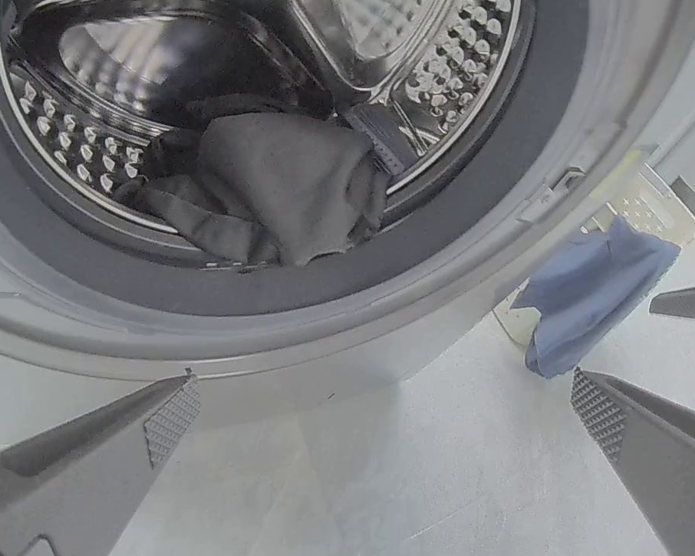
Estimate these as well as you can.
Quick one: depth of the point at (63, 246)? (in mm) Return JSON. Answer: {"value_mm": 192}
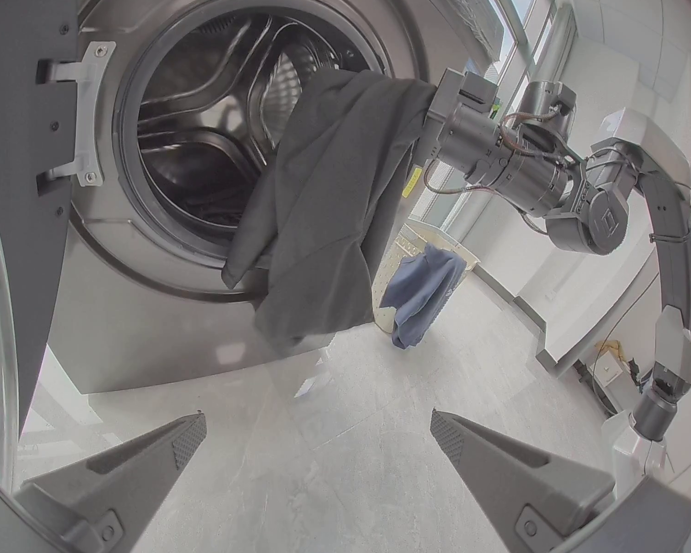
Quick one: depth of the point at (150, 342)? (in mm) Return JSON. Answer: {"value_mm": 274}
